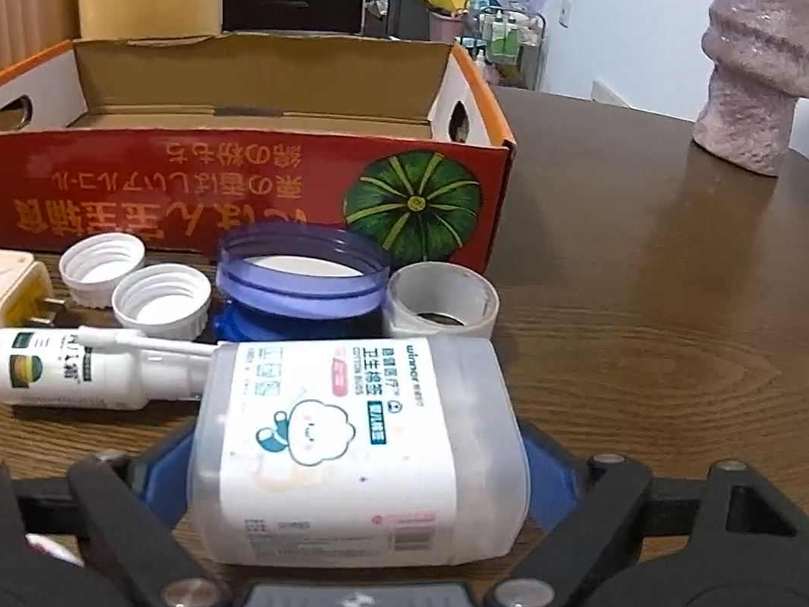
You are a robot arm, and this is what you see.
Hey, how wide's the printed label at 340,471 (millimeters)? The printed label at 340,471: about 55mm.
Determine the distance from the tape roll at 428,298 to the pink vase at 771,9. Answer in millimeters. It's about 456mm.
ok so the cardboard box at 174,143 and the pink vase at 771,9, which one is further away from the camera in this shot The pink vase, by depth.
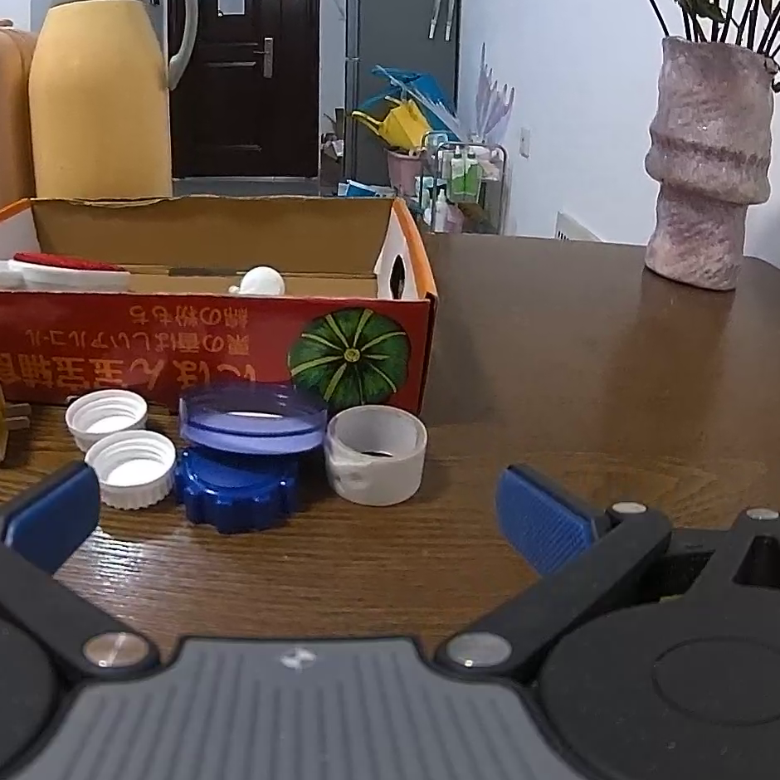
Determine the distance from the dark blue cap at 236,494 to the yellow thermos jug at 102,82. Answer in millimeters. It's about 428mm.
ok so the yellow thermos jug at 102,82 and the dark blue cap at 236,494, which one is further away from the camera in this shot The yellow thermos jug, by depth.
